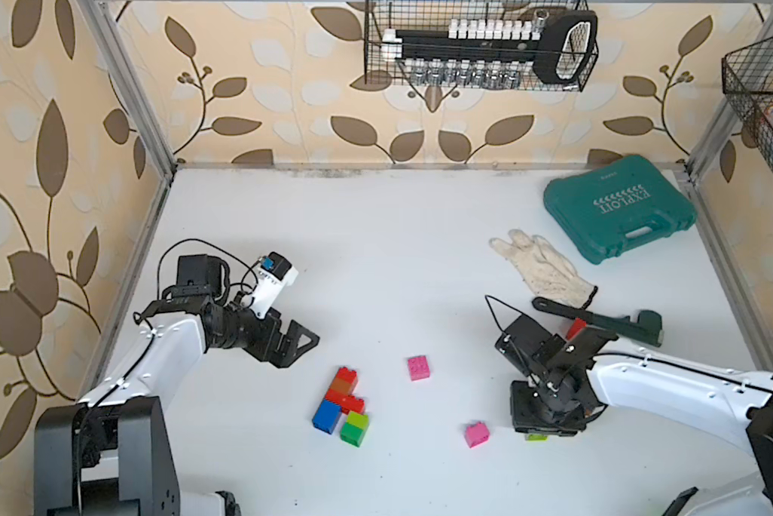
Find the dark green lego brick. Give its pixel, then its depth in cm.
(351, 434), 84.5 cm
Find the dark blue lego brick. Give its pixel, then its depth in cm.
(327, 416), 87.9 cm
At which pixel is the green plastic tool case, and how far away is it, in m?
(606, 207), 1.090 m
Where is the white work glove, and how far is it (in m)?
(545, 271), 1.045 m
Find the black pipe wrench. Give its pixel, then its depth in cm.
(648, 324), 97.4 cm
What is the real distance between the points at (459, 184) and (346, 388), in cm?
53.5
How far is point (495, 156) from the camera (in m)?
1.24
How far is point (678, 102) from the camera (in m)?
1.12
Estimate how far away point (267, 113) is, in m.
1.16
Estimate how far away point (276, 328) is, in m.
0.78
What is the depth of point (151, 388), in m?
0.49
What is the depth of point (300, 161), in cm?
125.5
